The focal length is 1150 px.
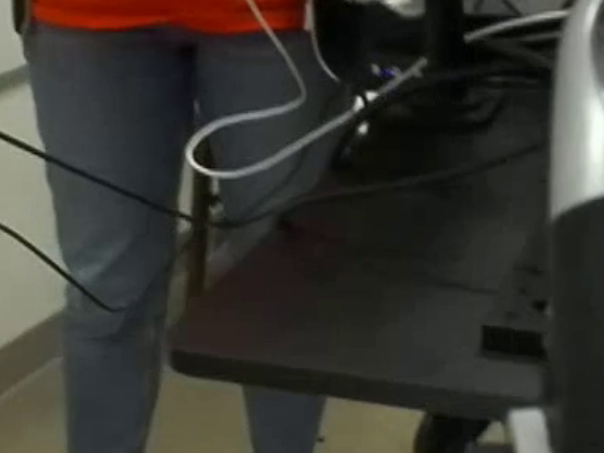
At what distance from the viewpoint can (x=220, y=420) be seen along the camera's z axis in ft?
7.252

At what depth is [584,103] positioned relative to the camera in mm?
153

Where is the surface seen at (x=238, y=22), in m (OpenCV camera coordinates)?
(-0.067, -0.224, 1.337)

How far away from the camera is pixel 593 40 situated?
0.511 feet

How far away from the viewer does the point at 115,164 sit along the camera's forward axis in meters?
1.392

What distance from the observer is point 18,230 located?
220.1 cm

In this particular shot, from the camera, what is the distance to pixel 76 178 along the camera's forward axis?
1401mm

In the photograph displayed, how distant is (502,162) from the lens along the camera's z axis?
2.461ft

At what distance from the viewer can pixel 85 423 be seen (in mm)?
1645

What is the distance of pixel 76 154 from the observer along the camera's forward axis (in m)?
1.389

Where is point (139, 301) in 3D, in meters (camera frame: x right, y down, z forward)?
(-0.205, 0.097, 1.504)

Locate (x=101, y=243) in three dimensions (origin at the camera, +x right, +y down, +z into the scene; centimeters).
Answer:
(-23.9, 2.3, 143.7)
